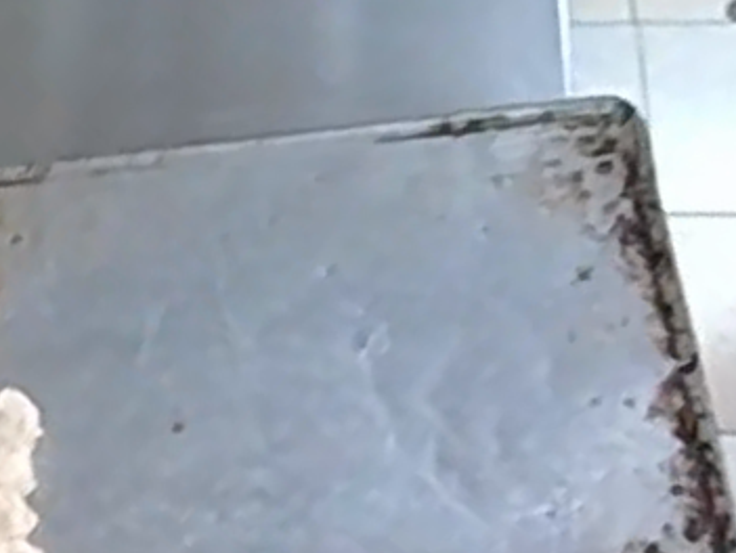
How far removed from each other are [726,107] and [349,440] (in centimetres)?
128.5

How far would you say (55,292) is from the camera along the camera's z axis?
2.554ft

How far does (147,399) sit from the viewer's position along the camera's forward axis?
0.753m

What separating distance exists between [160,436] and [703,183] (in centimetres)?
127.6

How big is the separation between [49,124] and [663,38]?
121.5 cm

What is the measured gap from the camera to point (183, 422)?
2.434 ft

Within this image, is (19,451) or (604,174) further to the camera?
(604,174)

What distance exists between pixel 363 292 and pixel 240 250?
0.075m

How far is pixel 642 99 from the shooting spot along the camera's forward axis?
1899 millimetres

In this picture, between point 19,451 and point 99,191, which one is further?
point 99,191

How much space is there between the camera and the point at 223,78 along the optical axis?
85.3 centimetres

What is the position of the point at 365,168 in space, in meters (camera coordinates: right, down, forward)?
(-0.001, -0.062, 0.804)

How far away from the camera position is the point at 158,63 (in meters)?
0.862

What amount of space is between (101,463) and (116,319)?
0.288 feet

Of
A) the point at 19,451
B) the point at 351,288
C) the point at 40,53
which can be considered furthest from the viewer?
the point at 40,53

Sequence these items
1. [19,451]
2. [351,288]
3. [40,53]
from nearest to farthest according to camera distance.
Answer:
[19,451] → [351,288] → [40,53]

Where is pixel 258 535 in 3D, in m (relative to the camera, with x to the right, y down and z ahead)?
(-0.056, 0.132, 0.710)

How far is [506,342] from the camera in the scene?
2.490ft

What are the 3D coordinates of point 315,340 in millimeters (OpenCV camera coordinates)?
(-29, 35, 760)

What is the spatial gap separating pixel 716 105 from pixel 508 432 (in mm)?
1242

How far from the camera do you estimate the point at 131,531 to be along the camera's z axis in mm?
705

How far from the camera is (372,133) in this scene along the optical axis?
81.7cm
